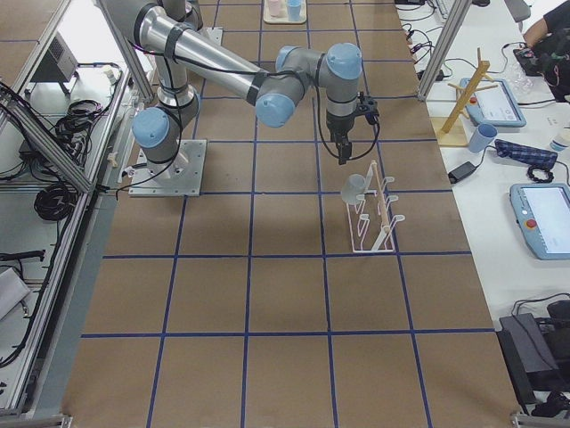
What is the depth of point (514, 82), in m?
1.561
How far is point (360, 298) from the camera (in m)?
0.991
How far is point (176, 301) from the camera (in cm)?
99.2
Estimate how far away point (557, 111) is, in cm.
147.1
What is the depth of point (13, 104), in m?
1.426
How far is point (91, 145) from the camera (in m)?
2.130
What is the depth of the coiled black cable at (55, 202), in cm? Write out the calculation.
Endpoints: (48, 219), (62, 184)
True size: about 21.3 cm
Apparent size = sqrt((62 - 48)^2 + (219 - 184)^2) = 38 px
Focal length: about 330 px
Depth = focal length * true size / apparent size = 330 * 21.3 / 38 = 185.0 cm
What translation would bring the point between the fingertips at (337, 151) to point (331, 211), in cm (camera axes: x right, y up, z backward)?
0.6, -18.1, -16.8
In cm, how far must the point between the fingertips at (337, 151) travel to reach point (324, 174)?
24.8
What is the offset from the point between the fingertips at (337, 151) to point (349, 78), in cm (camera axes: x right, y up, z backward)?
-1.7, 11.2, 25.8
